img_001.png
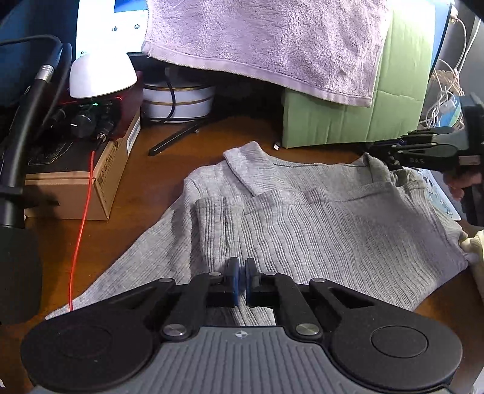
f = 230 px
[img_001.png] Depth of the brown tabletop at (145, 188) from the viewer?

20.9 centimetres

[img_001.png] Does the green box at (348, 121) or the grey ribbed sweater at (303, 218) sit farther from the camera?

The green box

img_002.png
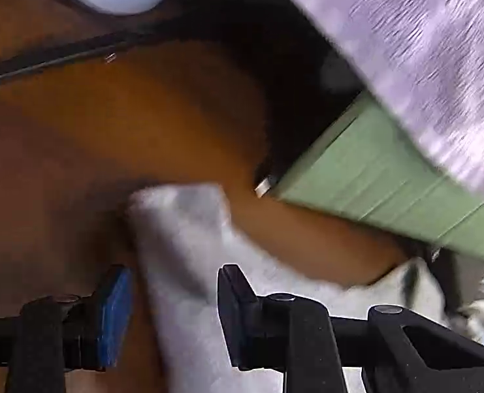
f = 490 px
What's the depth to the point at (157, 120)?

23.9 centimetres

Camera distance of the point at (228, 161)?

26.8 centimetres

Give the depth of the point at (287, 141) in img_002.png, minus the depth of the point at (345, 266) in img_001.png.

13.2 centimetres

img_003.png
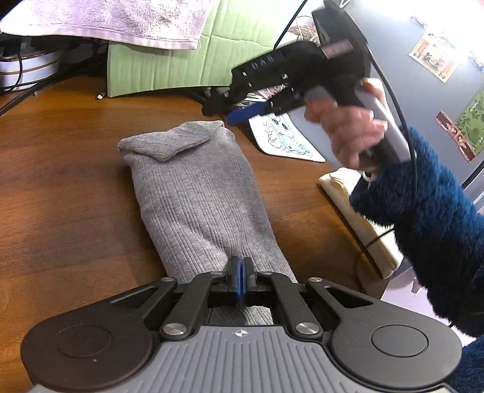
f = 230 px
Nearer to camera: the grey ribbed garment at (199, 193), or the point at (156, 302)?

The point at (156, 302)

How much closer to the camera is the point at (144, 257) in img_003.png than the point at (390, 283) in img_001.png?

2.6 centimetres

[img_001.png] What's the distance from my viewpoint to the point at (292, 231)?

19.6 centimetres

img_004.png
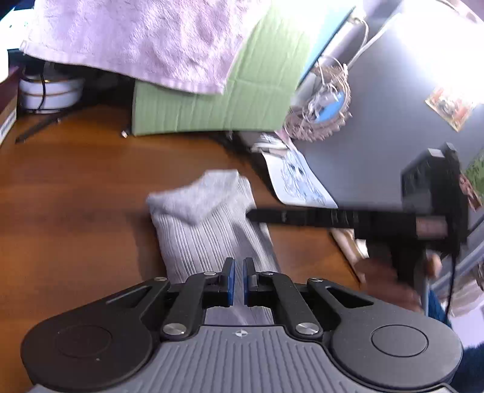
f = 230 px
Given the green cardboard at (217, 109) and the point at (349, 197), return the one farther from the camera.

The point at (349, 197)

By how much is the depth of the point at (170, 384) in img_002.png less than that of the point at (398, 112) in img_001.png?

11.7 centimetres

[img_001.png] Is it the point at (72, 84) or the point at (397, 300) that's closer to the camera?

The point at (72, 84)

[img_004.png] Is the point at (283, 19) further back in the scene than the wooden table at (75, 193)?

Yep

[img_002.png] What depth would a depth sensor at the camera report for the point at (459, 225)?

34.5 centimetres

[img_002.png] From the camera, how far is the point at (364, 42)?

19.9 centimetres

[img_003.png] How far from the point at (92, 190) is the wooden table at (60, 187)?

3.2 centimetres

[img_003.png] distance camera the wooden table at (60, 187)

14.7 centimetres

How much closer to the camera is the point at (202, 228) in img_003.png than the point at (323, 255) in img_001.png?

2.7 centimetres

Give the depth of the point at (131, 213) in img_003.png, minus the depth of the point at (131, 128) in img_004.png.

-12.4 centimetres

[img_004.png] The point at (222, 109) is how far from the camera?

34.8 centimetres

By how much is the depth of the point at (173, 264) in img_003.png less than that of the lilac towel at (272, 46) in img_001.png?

5.4 centimetres

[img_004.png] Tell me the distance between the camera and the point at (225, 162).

37.4 centimetres

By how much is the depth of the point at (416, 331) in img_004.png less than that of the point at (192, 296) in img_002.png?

13.7 centimetres

